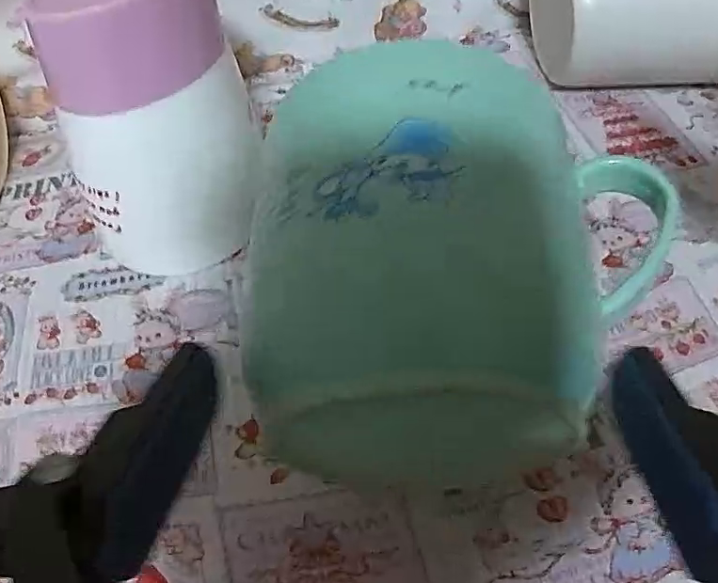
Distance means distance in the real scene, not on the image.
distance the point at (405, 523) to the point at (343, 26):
9 inches
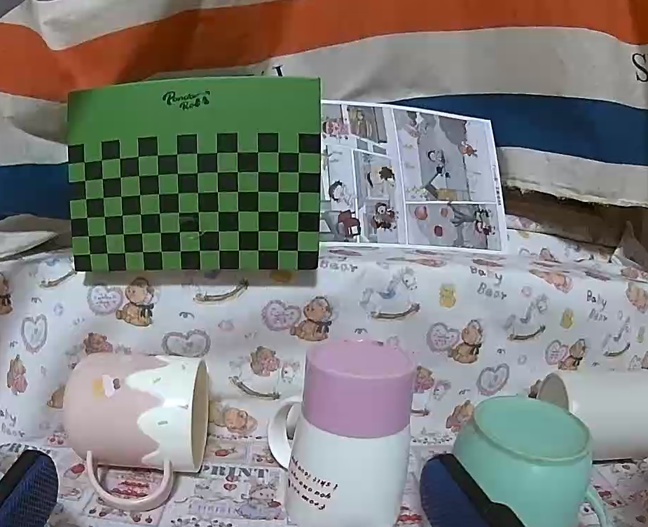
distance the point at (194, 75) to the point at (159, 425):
12 inches
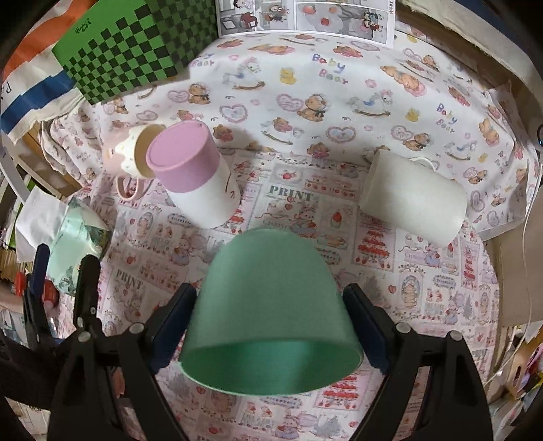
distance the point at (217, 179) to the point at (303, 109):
5 inches
